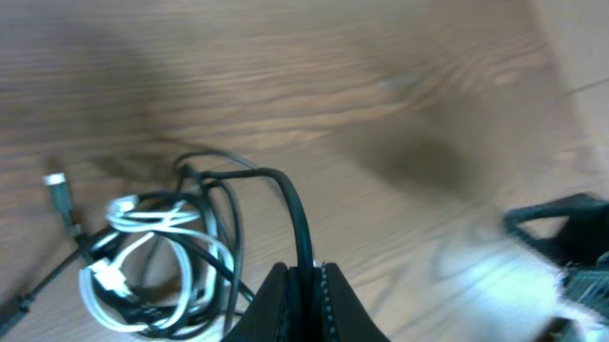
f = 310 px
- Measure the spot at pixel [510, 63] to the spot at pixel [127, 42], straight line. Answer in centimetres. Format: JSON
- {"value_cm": 64.5}
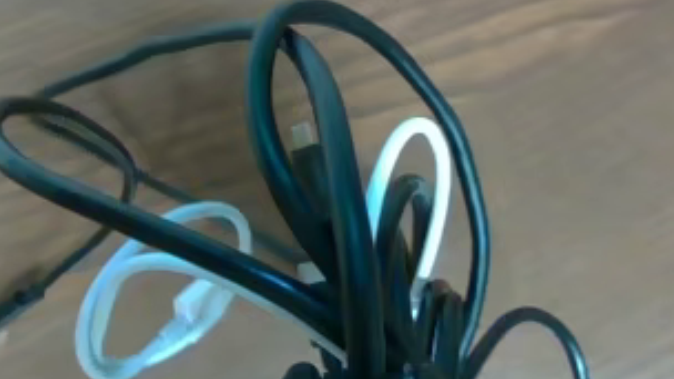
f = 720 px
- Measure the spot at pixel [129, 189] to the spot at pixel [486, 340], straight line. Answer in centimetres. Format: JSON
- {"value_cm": 17.6}
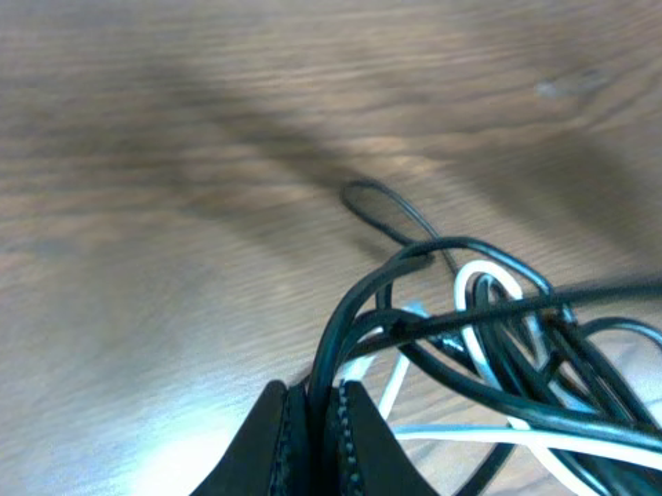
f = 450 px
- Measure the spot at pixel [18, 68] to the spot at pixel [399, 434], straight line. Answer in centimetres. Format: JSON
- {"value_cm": 32.1}
